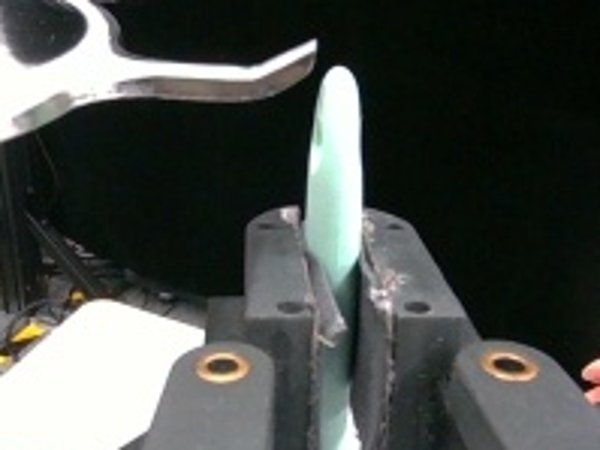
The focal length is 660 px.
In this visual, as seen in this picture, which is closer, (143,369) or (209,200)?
(143,369)

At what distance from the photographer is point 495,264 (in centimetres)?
123.5

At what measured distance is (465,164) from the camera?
3.831 ft

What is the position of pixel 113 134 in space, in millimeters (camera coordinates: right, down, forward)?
(-400, -193, 1377)

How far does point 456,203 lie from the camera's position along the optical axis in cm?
120.5

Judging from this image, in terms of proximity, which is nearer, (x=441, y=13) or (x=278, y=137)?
(x=441, y=13)

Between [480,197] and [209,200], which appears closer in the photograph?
[480,197]

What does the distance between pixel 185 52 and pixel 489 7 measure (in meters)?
0.556

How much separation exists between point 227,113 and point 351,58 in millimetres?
270

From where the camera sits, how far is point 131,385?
1.875ft

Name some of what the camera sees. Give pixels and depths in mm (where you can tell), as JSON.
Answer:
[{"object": "hook", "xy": [236, 83], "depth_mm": 86}, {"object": "mint handle", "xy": [333, 170]}]

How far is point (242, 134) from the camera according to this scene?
1.280 meters

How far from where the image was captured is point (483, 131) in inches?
44.54

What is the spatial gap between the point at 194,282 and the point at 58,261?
33.3 centimetres

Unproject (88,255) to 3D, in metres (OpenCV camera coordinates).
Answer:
(-0.510, 0.072, 1.558)

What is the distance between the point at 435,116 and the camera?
1146 millimetres

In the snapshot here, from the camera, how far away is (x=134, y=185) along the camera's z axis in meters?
1.419

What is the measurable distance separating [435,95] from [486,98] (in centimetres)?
8.4
